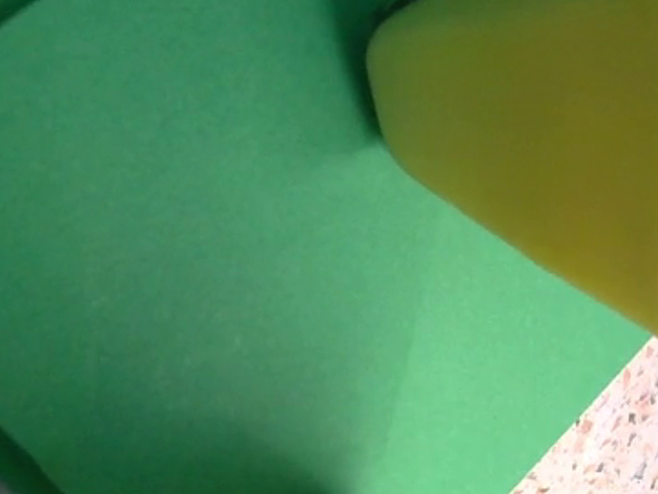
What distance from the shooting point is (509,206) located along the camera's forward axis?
6.5 centimetres

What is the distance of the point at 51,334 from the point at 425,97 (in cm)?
4.0

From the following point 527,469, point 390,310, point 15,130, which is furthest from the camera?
point 527,469

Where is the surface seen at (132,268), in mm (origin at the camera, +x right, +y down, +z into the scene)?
(-18, 2, 66)

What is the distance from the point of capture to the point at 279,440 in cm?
8.1

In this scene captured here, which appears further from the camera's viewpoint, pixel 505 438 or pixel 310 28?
pixel 505 438

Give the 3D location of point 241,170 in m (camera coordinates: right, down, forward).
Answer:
(-0.008, -0.007, 0.070)

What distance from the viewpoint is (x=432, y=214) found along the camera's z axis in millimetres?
86

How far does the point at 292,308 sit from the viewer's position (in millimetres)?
77

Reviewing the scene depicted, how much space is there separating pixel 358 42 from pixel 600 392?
77 mm

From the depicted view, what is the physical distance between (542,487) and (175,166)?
86 millimetres

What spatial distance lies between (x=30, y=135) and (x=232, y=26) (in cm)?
2.1

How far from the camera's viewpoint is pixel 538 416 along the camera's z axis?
0.359ft

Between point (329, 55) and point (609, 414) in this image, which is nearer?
point (329, 55)

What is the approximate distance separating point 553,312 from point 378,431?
34 millimetres

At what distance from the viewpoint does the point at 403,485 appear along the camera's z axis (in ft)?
0.311

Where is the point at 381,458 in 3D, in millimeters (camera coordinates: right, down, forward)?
(7, 28, 91)

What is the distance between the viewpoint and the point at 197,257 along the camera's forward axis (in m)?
0.069

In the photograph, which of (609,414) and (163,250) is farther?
(609,414)

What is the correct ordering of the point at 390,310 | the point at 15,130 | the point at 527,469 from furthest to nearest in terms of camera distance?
1. the point at 527,469
2. the point at 390,310
3. the point at 15,130

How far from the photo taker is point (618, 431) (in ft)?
0.416

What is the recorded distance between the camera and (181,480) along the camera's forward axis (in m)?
0.074
